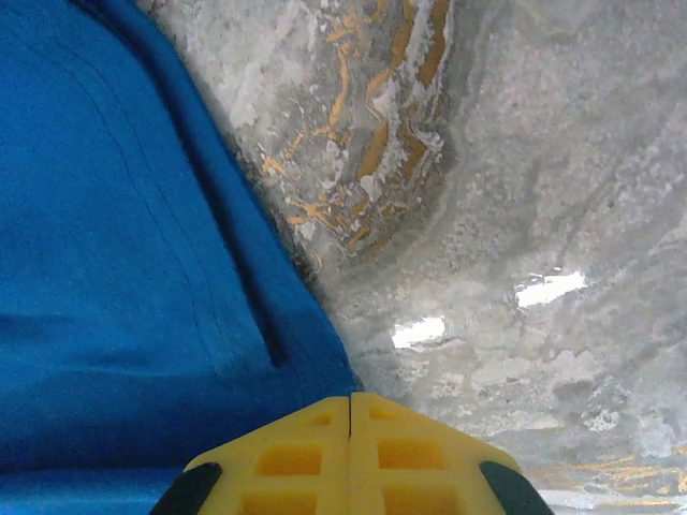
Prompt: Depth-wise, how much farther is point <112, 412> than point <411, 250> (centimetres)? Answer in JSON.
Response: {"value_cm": 5.1}

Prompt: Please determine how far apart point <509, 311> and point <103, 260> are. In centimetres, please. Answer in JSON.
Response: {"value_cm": 11.4}

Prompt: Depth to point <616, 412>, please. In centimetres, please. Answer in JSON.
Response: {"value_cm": 11.5}

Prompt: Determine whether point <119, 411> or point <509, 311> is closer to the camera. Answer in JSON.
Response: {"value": "point <509, 311>"}

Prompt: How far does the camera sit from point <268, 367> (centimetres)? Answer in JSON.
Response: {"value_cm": 12.8}

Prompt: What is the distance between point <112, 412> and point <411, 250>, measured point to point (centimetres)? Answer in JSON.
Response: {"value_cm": 13.1}

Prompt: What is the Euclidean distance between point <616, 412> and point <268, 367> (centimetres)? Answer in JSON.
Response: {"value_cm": 10.0}

